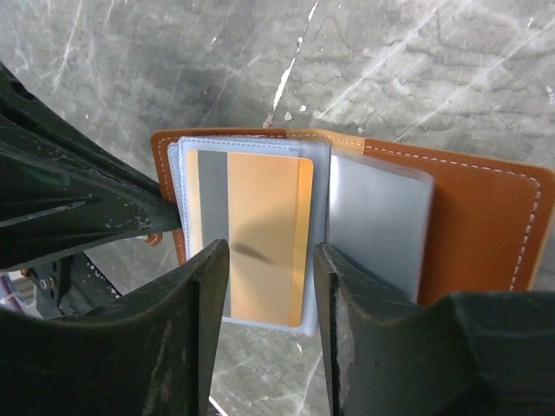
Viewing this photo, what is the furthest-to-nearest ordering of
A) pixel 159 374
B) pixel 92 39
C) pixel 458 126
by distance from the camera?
pixel 92 39
pixel 458 126
pixel 159 374

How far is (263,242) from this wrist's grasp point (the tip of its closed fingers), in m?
0.006

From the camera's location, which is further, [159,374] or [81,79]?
[81,79]

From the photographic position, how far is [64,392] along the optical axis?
4.4cm

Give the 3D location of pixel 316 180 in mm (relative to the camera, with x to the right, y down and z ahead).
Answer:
(13, -9, 130)

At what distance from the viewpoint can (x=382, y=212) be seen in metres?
0.11

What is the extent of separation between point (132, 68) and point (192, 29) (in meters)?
0.06

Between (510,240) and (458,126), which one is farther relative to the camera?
(458,126)

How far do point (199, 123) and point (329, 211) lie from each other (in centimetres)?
10.0

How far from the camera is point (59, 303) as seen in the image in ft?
1.08

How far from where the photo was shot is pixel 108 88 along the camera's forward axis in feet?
0.75

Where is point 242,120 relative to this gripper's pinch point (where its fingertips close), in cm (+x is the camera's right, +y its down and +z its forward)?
(-1.8, -6.0, 2.5)

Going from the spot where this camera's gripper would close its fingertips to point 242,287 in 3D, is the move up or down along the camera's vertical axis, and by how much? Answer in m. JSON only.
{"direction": "down", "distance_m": 0.022}

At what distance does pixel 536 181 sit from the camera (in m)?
0.09

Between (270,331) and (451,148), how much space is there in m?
0.13

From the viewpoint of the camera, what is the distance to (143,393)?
0.212ft

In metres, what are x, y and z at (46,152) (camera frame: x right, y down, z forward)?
(-0.090, -0.020, 0.128)

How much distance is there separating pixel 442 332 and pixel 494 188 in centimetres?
7.9

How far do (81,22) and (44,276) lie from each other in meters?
0.24

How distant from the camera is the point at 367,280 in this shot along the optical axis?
9.6cm

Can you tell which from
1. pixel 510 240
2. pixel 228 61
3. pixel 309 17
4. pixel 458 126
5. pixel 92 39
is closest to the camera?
pixel 510 240

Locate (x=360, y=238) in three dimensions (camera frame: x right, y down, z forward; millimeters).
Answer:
(27, 12, 121)

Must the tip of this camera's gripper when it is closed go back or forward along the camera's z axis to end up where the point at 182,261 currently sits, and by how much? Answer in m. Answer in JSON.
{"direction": "forward", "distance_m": 0.029}

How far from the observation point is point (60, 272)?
0.31 meters

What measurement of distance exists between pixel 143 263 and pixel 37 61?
0.619 ft

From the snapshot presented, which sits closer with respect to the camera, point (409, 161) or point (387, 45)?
point (409, 161)

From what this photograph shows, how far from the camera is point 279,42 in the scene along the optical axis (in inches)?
6.07
